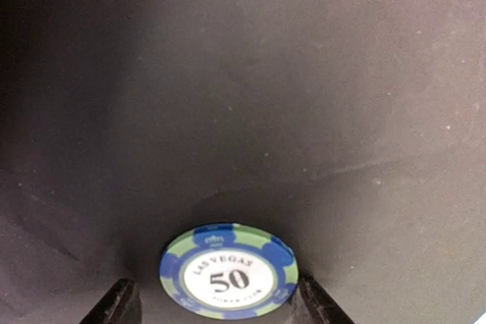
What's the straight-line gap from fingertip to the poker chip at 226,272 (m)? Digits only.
0.014
